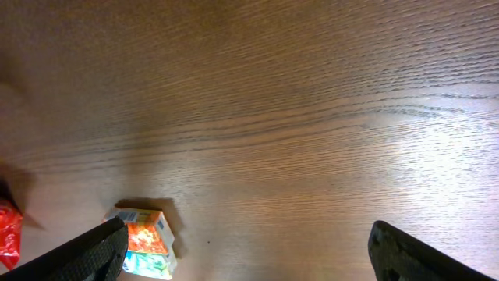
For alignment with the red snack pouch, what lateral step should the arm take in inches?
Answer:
13.3 in to the left
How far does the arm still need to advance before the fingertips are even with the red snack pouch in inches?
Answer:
8.2 in
